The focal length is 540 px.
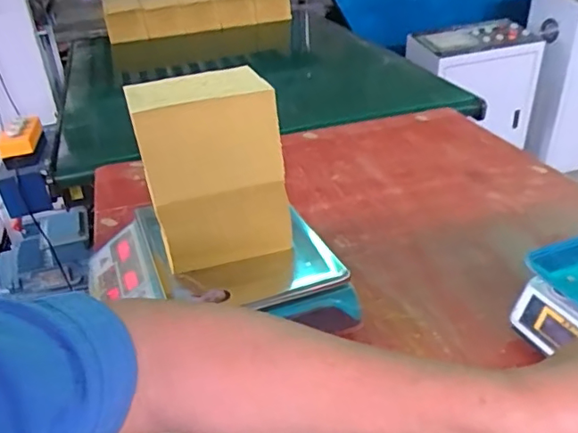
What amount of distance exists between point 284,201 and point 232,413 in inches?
15.07

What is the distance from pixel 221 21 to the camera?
7.125 feet

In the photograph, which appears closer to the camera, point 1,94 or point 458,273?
point 458,273

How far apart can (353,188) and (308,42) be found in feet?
6.43

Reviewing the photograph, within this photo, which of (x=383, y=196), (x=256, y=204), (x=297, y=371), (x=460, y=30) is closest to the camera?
(x=297, y=371)

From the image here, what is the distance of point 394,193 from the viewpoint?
103.8 centimetres

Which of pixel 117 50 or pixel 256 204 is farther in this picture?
pixel 117 50

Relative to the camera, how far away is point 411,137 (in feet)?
4.24

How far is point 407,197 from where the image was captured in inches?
40.44

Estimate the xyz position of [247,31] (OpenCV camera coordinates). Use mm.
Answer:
(-178, -790, 2297)

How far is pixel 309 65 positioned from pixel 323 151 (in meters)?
1.47

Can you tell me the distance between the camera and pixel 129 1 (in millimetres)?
2346

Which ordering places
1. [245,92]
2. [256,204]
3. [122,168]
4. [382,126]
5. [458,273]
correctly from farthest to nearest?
[382,126]
[122,168]
[458,273]
[256,204]
[245,92]

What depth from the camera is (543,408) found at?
284 millimetres

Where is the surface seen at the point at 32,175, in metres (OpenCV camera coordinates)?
(-0.570, -0.092, 1.165)

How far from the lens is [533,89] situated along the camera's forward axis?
248.3cm

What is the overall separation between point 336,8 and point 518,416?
8.481 feet

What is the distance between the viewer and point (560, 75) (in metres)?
2.49

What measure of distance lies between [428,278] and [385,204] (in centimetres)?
19.2

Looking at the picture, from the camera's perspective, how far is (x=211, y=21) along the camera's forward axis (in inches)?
85.45

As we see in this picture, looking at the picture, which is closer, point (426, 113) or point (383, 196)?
point (383, 196)

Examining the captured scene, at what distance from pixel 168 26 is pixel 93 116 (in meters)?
0.69

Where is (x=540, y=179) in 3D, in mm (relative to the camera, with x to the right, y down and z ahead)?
(491, -72, 1091)
